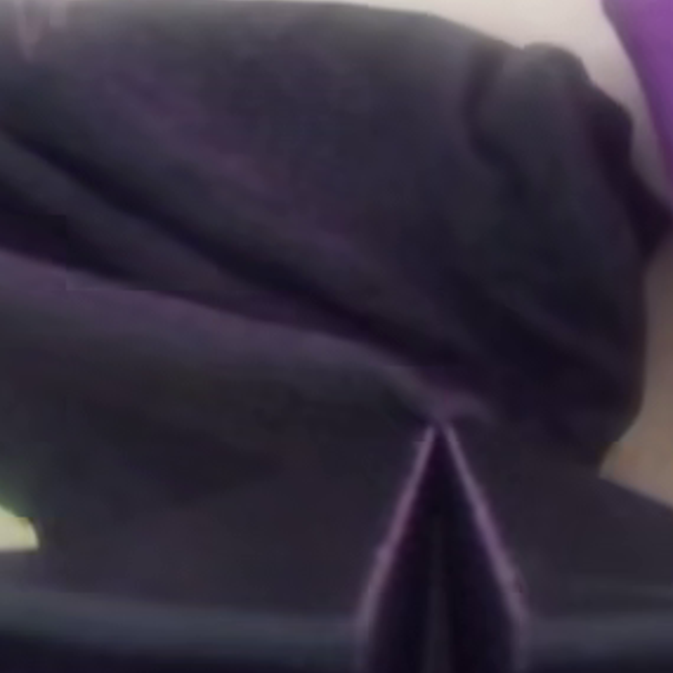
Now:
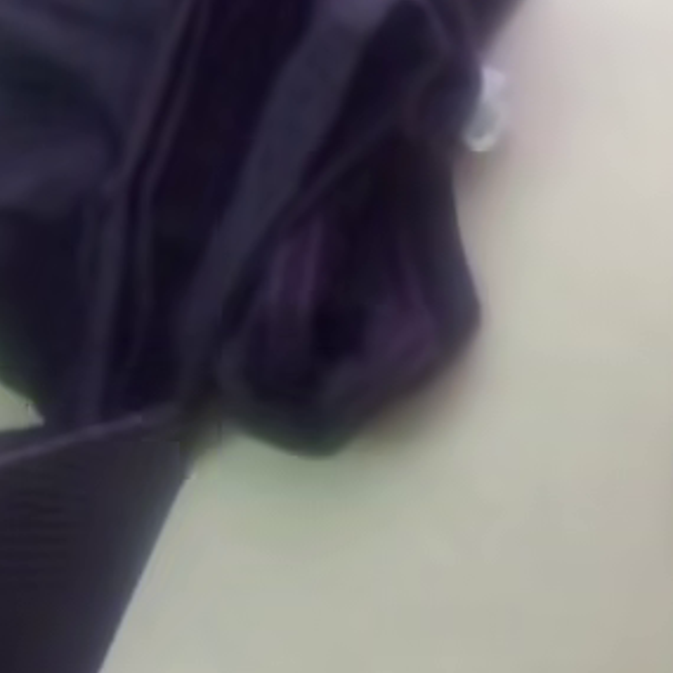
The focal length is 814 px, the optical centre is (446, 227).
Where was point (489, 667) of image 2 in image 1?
out of view
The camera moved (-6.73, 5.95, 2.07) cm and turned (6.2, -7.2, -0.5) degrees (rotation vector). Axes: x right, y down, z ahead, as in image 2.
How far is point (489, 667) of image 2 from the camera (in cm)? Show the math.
Same point in image 1: out of view, so can't triangulate
Depth by eye ≈ 20.2 cm
